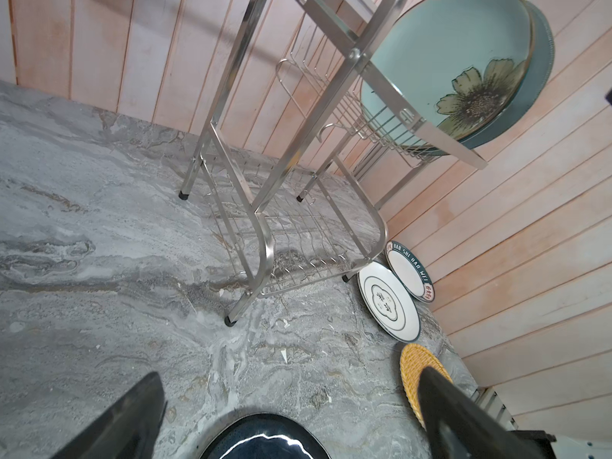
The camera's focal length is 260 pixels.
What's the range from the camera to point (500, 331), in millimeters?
Point (500, 331) sits about 714 mm away.
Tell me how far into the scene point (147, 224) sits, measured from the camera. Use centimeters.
The camera is 37.4 cm from point (147, 224).
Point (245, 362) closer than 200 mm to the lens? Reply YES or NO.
NO
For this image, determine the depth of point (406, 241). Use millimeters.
I'd say 897 mm.
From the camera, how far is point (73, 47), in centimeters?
40.3 cm or so.
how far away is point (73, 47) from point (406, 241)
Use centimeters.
roughly 92.9 cm
